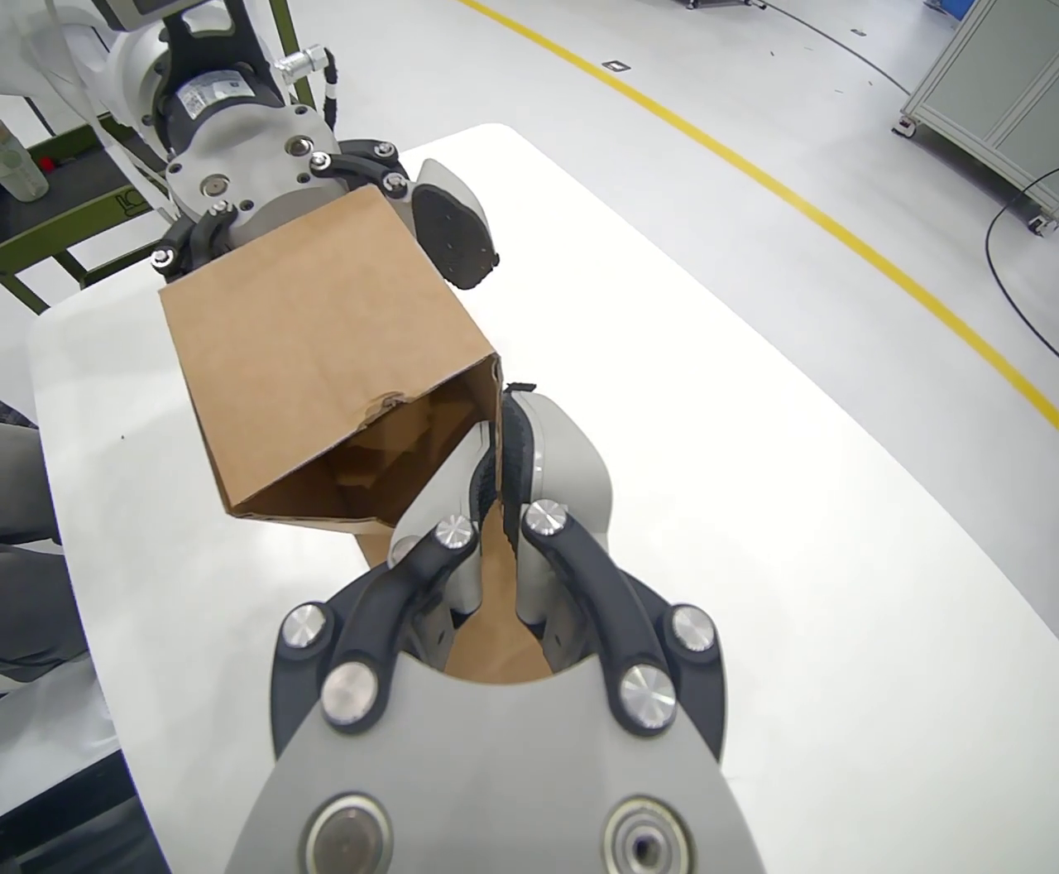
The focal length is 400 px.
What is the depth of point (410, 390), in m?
0.102
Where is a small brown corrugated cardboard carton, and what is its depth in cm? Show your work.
Position in the image: (336, 368)
Endpoints: (206, 444), (466, 312)
Size in the image = √((466 − 206)² + (444 − 312)²) = 292 px
Physical size ≈ 7.5 cm
Distance = focal length × physical size ÷ size in the image = 400 × 7.5 ÷ 292 = 10.3 cm
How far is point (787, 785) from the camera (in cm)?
23.0
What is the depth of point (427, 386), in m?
0.102
